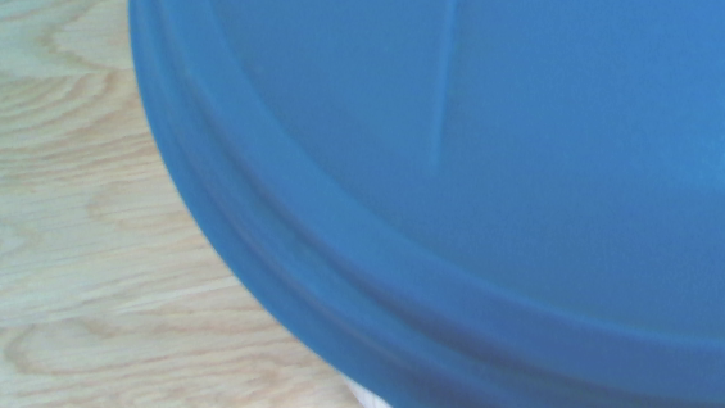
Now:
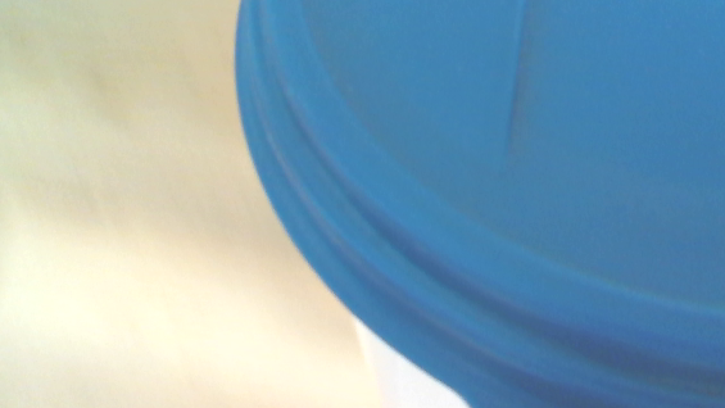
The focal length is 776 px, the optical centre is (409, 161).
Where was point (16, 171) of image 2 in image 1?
out of view
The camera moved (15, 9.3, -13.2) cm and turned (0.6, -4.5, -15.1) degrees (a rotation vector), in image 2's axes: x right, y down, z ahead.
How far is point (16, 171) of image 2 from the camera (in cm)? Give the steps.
Match in image 1: out of view, so can't triangulate
Depth by eye ≈ 38.4 cm
